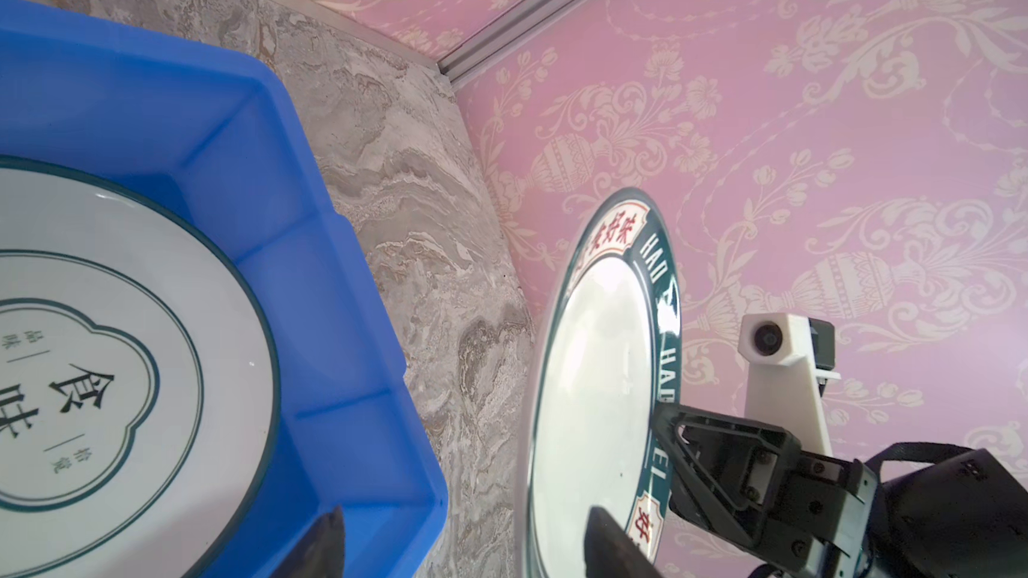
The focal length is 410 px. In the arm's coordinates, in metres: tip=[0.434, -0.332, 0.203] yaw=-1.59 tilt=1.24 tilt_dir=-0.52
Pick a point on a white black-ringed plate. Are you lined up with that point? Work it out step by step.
White black-ringed plate: at (80, 382)
Spot straight below the gripper: (160, 542)
Error right in the image ≈ -0.045 m
Error up in the image ≈ 0.055 m
Image right, in the arm's axes = (cos(yaw), sin(yaw)) = (cos(-1.59), sin(-1.59)) = (-0.019, -1.000)
Image up, in the arm's axes = (-sin(yaw), cos(yaw)) = (1.000, -0.019)
Move = error right × image right + error up × image up = -0.045 × (-0.019, -1.000) + 0.055 × (1.000, -0.019) = (0.056, 0.044) m
Target = tip + move = (0.434, -0.332) + (0.056, 0.044) = (0.490, -0.288) m
Length of the move = √(0.056² + 0.044²) = 0.071 m
Lined up (within 0.02 m)? 0.071 ≥ 0.02, so no
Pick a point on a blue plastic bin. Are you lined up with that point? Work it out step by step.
Blue plastic bin: at (111, 102)
Spot straight below the gripper: (160, 542)
Error right in the image ≈ -0.082 m
Error up in the image ≈ 0.147 m
Image right, in the arm's axes = (cos(yaw), sin(yaw)) = (cos(-1.59), sin(-1.59)) = (-0.019, -1.000)
Image up, in the arm's axes = (-sin(yaw), cos(yaw)) = (1.000, -0.019)
Move = error right × image right + error up × image up = -0.082 × (-0.019, -1.000) + 0.147 × (1.000, -0.019) = (0.149, 0.079) m
Target = tip + move = (0.434, -0.332) + (0.149, 0.079) = (0.583, -0.253) m
Length of the move = √(0.149² + 0.079²) = 0.169 m
Lined up (within 0.02 m)? 0.169 ≥ 0.02, so no
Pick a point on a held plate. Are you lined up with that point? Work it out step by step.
Held plate: at (597, 382)
Spot straight below the gripper: (160, 542)
Error right in the image ≈ 0.092 m
Error up in the image ≈ 0.057 m
Image right, in the arm's axes = (cos(yaw), sin(yaw)) = (cos(-1.59), sin(-1.59)) = (-0.019, -1.000)
Image up, in the arm's axes = (-sin(yaw), cos(yaw)) = (1.000, -0.019)
Move = error right × image right + error up × image up = 0.092 × (-0.019, -1.000) + 0.057 × (1.000, -0.019) = (0.055, -0.093) m
Target = tip + move = (0.434, -0.332) + (0.055, -0.093) = (0.489, -0.425) m
Length of the move = √(0.055² + (-0.093)²) = 0.108 m
Lined up (within 0.02 m)? 0.108 ≥ 0.02, so no
